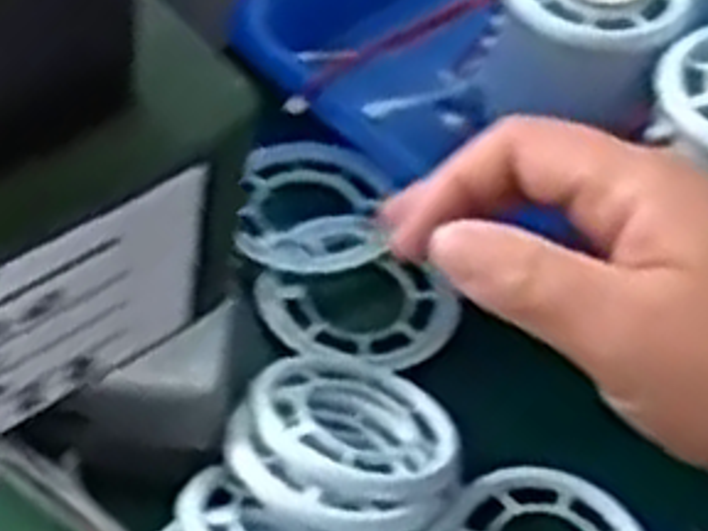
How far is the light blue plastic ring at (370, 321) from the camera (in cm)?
45.9
